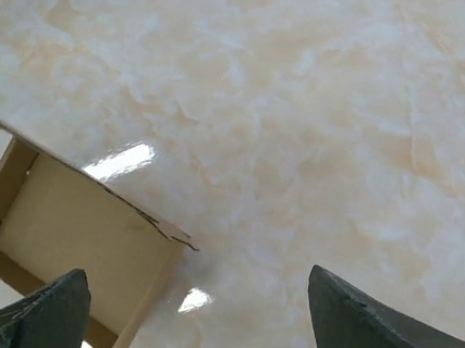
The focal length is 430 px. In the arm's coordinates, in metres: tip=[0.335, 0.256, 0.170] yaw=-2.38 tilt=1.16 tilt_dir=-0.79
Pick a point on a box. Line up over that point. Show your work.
Box: at (44, 222)
Going straight down, the gripper lands at: (208, 315)
Error right in the picture ≈ -0.117 m
Error up in the picture ≈ 0.063 m
Picture right, in the arm's axes = (cos(yaw), sin(yaw)) = (cos(-2.38), sin(-2.38)) = (-0.724, -0.690)
Picture up, in the arm's axes = (-sin(yaw), cos(yaw)) = (0.690, -0.724)
Move = error right × picture right + error up × picture up = -0.117 × (-0.724, -0.690) + 0.063 × (0.690, -0.724) = (0.128, 0.035) m
Target = tip + move = (0.335, 0.256) + (0.128, 0.035) = (0.463, 0.291) m
Length of the move = √(0.128² + 0.035²) = 0.133 m
Lined up before moving (within 0.02 m)? 0.133 ≥ 0.02, so no
